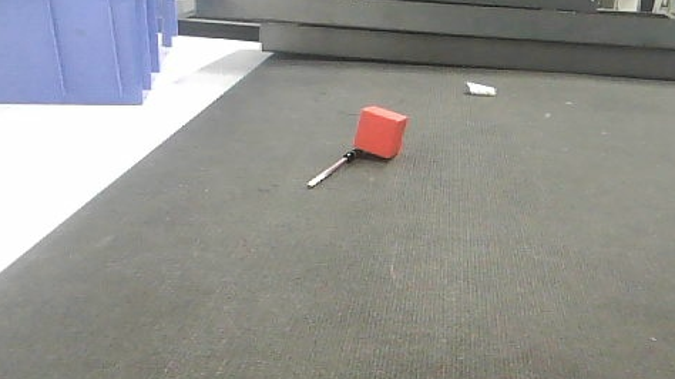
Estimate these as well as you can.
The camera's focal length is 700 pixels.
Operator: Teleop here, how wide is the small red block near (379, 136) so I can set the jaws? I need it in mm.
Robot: 43 mm
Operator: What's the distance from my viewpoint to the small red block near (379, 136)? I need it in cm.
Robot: 63.2 cm
